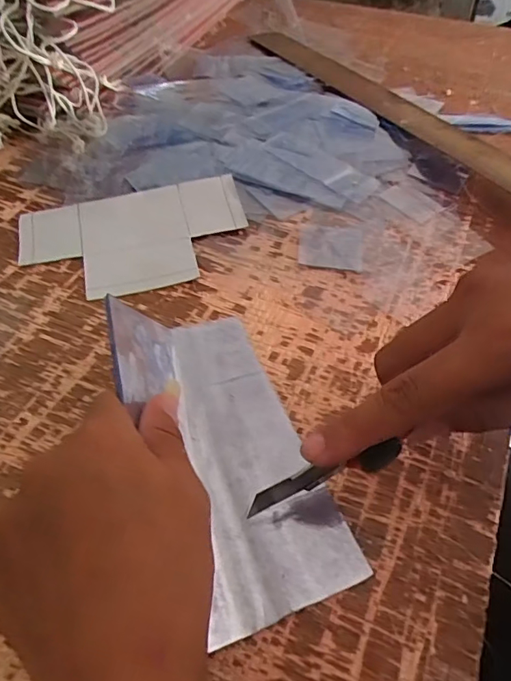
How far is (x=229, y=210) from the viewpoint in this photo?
390 mm

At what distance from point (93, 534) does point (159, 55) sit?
545 mm

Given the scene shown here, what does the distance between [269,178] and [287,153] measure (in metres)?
0.04

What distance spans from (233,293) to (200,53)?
1.317 ft

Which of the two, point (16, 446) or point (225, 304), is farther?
point (225, 304)

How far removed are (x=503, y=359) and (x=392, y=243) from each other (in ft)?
0.66

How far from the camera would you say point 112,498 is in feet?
0.60

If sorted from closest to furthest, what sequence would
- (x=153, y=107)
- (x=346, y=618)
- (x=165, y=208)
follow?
(x=346, y=618), (x=165, y=208), (x=153, y=107)

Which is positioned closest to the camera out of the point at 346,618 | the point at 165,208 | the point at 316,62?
the point at 346,618

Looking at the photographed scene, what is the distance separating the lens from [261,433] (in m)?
0.28

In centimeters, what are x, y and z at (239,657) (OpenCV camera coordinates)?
(-0.7, 13.5, 21.4)

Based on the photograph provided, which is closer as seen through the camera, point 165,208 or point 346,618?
point 346,618

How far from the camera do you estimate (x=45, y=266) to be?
362mm

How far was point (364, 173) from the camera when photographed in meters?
0.43

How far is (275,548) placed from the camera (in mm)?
236

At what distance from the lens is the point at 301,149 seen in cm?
44.3

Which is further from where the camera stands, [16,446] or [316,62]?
[316,62]

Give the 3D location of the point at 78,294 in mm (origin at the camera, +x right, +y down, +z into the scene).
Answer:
(-121, -31, 343)

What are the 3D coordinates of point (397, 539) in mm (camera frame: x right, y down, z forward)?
(70, 98, 247)

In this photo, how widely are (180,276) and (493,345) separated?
218 millimetres

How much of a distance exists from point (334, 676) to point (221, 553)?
0.07m

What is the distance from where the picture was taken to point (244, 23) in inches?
26.72

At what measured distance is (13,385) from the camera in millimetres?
296
